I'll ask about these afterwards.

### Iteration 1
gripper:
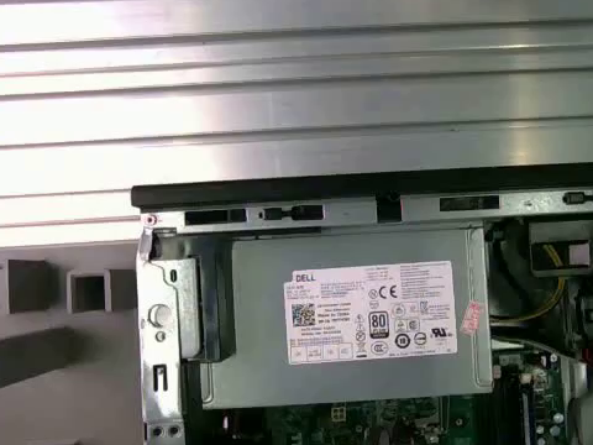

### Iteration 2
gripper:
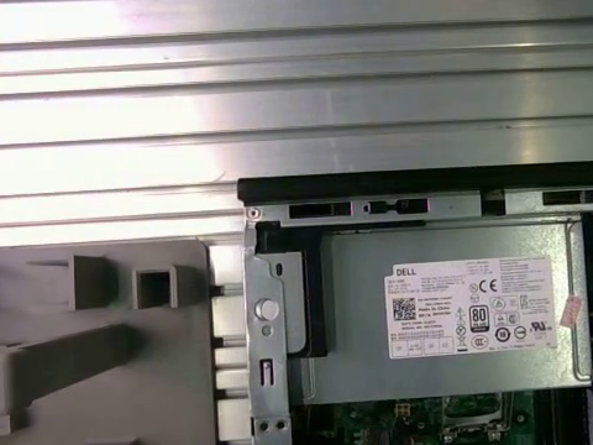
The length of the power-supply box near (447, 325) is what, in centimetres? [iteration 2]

I make the power-supply box near (447, 325) about 11.8 cm.

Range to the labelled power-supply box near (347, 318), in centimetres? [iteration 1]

Somewhere near 22.3 cm.

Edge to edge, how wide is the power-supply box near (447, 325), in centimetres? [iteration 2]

I'd put it at 7.8 cm.

